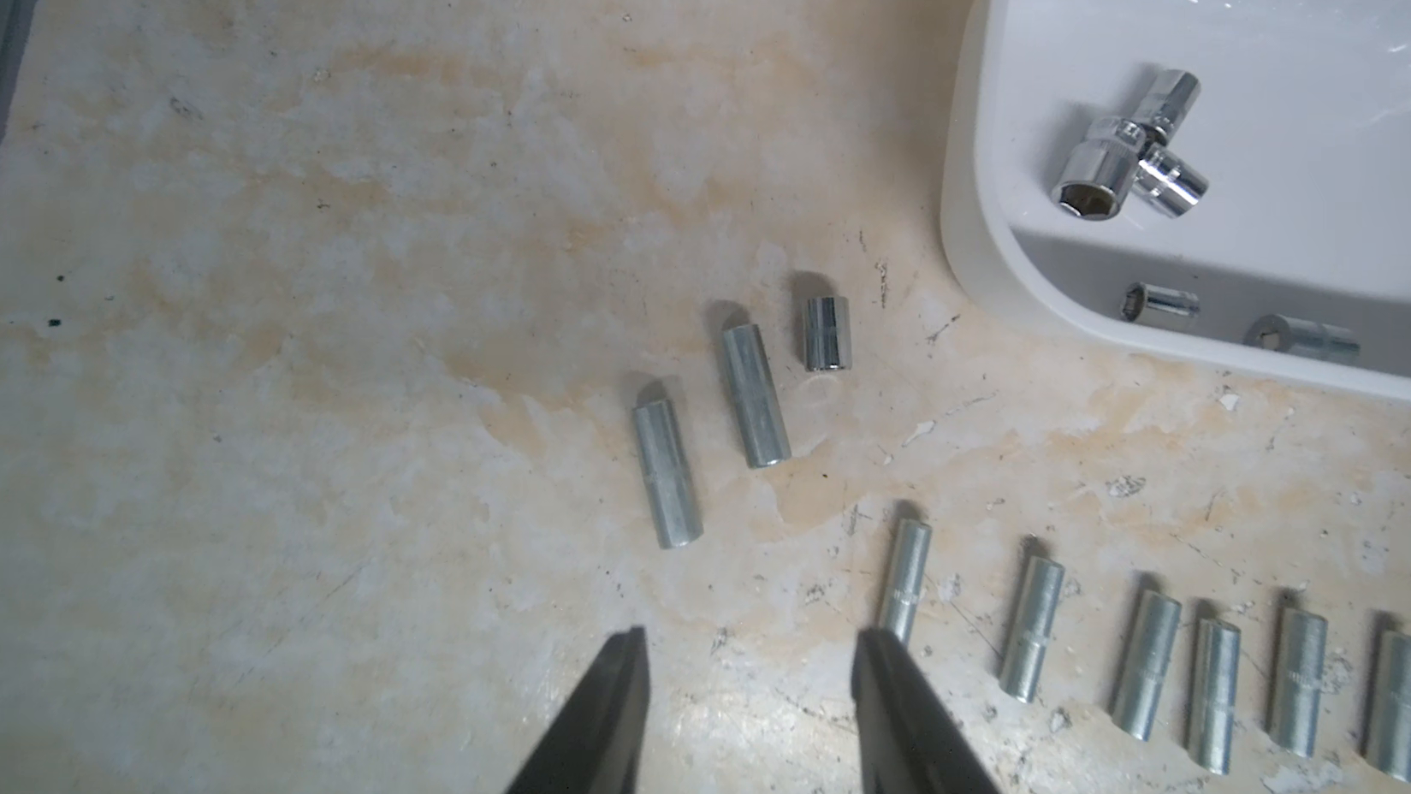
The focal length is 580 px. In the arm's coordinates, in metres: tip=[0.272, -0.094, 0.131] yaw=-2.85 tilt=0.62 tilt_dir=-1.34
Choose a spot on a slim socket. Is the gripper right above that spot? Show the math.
Slim socket: pixel (1040, 583)
Spot straight below the gripper: (753, 530)
Error right in the image: about 0.104 m
Error up in the image: about -0.018 m
Image right, in the arm's axes = (cos(yaw), sin(yaw)) = (cos(-2.85), sin(-2.85)) = (-0.958, -0.287)
Image up, in the arm's axes = (-sin(yaw), cos(yaw)) = (0.287, -0.958)
Move = error right * image right + error up * image up = 0.104 * (-0.958, -0.287) + (-0.018) * (0.287, -0.958) = (-0.105, -0.013) m
Goal = tip + move = (0.272, -0.094) + (-0.105, -0.013) = (0.167, -0.107) m
Length of the move = sqrt((-0.105)^2 + (-0.013)^2) = 0.106 m
Lined up (within 0.02 m)? 0.106 >= 0.02, so no
